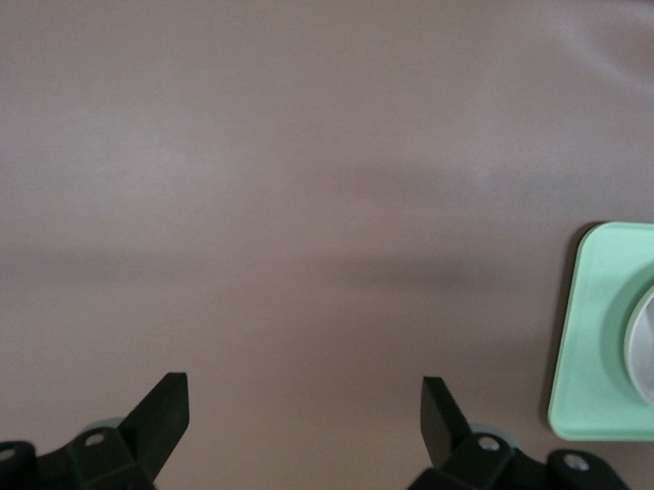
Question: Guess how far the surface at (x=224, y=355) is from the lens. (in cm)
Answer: ~43.2 centimeters.

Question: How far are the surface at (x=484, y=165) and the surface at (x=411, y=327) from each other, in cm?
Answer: ~19.2 centimeters.

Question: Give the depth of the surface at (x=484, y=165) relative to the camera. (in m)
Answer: ~0.417 meters.

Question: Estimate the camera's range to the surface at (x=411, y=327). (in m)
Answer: ~0.443 meters.

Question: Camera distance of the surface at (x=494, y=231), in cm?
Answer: ~43.1 centimeters.

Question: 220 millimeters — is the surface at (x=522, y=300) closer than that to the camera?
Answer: No.

